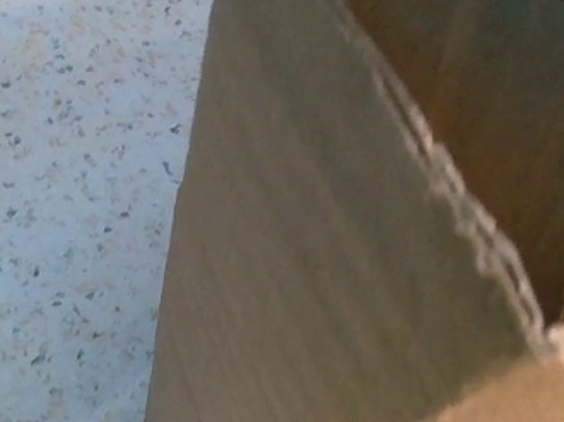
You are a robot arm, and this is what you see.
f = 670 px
(1) Is the spot at pixel 91,36 more distant from the camera than 440 mm?
[A] Yes
[B] No
Solution: [B] No
(2) How far is the spot at pixel 17,397 from where the picture was taken?
[A] 113 mm
[B] 190 mm
Solution: [B] 190 mm
(3) The spot at pixel 257,72 is how far from the camera?
[A] 132 mm
[B] 76 mm
Solution: [B] 76 mm
(4) Camera distance of the spot at pixel 287,262?
[A] 79 mm
[B] 9 mm
[C] 19 mm
[D] 38 mm
Solution: [A] 79 mm
